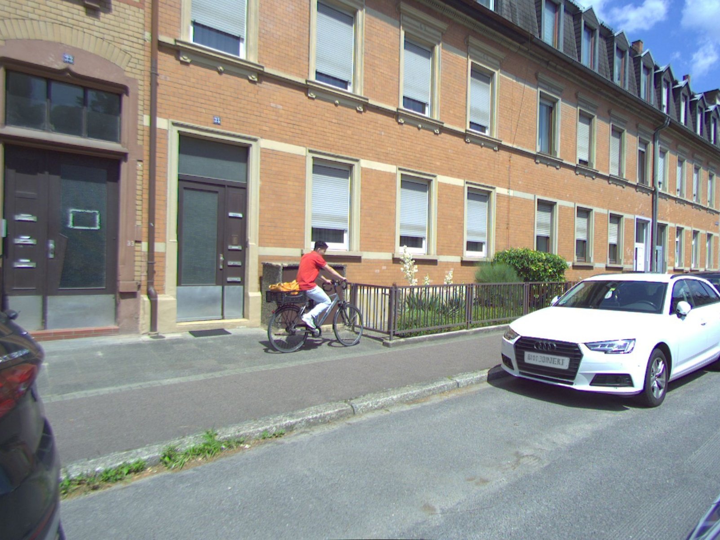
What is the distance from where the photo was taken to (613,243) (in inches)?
684

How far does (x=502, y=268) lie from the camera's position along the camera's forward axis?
10689 millimetres

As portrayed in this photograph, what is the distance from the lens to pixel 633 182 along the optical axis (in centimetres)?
1732

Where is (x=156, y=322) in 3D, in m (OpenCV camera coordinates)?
(-3.22, 0.80, 7.28)

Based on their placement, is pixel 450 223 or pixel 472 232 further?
pixel 472 232

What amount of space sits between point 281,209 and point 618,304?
5.98 meters

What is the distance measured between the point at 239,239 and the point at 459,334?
14.9 feet

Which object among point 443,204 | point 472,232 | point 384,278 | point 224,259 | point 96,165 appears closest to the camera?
point 96,165

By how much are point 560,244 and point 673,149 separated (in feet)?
34.6

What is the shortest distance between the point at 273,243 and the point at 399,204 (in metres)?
3.29

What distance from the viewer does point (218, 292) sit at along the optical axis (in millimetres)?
8235

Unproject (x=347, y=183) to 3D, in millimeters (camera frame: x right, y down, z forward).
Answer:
(-274, -1823, 9799)

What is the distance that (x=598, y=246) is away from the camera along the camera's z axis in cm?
1588

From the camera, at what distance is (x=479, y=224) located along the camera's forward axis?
1238 cm

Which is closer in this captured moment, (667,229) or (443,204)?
(443,204)

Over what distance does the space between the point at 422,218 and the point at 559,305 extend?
5.43 metres

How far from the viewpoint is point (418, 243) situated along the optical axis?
11.6 metres

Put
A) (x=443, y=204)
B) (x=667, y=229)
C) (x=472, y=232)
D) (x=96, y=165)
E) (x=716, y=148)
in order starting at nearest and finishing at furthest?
(x=96, y=165) < (x=443, y=204) < (x=472, y=232) < (x=667, y=229) < (x=716, y=148)

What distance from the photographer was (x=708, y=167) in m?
22.9

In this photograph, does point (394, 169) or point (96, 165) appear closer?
point (96, 165)

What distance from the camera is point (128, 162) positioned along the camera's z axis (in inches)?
283

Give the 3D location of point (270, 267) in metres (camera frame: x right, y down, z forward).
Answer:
(-1.60, -0.04, 8.14)

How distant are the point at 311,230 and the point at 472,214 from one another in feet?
15.7
